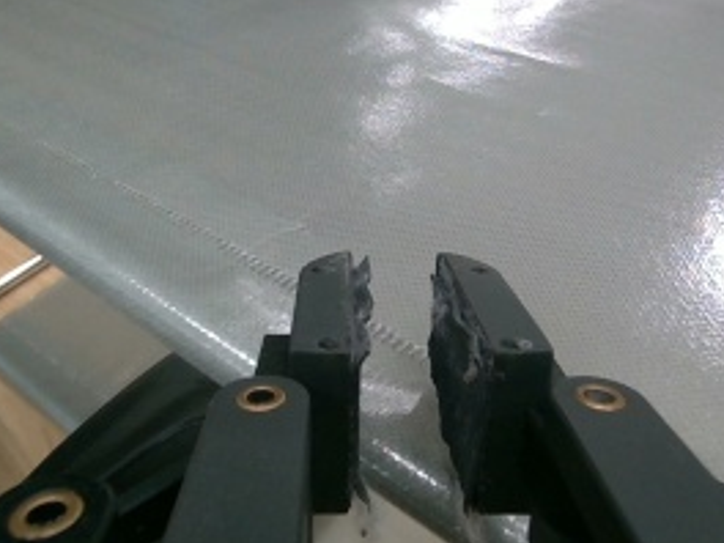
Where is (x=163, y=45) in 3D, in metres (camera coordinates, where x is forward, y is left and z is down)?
(0.225, 0.076, -0.086)

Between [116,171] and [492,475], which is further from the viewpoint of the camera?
[116,171]

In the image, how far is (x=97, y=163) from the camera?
0.163 meters

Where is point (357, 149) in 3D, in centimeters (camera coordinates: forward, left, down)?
(17.2, 0.1, -3.5)

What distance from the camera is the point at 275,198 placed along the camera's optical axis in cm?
14.9

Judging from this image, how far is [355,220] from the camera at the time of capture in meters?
0.141

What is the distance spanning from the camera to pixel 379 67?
211 millimetres

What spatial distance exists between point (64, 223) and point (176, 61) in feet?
0.352

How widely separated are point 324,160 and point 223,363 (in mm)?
89

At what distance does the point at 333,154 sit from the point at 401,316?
0.254 ft

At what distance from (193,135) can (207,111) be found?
1.5 cm

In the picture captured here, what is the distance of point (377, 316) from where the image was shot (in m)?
0.106

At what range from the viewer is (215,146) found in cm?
17.1

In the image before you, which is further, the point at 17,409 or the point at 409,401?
the point at 17,409

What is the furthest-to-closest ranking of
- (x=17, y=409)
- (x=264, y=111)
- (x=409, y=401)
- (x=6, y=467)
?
(x=17, y=409) > (x=6, y=467) > (x=264, y=111) > (x=409, y=401)

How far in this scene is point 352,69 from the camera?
0.688 ft

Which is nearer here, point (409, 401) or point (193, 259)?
point (409, 401)

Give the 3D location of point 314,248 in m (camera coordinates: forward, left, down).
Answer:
(0.128, 0.010, -0.005)

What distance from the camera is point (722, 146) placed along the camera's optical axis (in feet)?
0.583

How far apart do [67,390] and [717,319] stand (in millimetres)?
333

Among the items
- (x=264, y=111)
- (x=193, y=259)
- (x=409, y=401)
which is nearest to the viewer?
(x=409, y=401)

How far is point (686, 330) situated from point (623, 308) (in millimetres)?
11

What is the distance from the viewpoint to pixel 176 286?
107 millimetres
